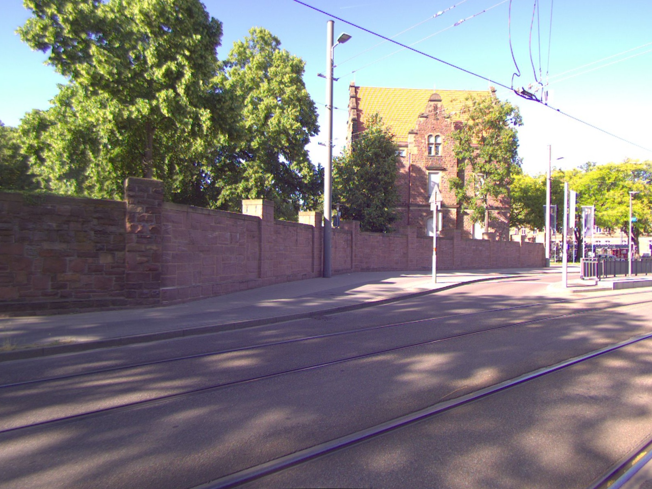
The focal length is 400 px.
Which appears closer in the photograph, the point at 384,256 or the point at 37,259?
the point at 37,259

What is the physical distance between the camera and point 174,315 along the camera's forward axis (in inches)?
311

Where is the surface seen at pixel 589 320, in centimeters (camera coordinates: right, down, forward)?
(578, 161, 870)

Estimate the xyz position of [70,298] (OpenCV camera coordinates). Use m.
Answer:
(-5.21, 1.06, 8.23)

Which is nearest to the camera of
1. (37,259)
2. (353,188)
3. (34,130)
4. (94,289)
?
(37,259)

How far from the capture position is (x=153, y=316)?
777 cm

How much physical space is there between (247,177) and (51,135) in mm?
17927

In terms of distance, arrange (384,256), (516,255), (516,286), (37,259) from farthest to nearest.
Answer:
(516,255) > (384,256) > (516,286) > (37,259)

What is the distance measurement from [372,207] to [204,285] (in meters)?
19.2

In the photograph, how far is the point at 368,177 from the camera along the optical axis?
2598cm

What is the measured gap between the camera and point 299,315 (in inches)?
352

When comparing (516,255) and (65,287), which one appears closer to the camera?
(65,287)

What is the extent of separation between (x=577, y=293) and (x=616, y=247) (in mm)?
72051

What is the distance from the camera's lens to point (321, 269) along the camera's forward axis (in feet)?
55.9

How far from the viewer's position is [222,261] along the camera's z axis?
37.1 feet

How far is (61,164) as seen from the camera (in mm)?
14624

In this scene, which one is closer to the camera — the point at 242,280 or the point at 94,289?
the point at 94,289

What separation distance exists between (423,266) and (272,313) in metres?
18.4

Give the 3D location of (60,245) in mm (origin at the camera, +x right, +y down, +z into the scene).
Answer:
(-5405, 24, 8231)

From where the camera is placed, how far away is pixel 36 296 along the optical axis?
26.3ft

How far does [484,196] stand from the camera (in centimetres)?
4429

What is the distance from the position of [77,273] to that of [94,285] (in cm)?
39

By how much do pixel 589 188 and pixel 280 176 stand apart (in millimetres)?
40557
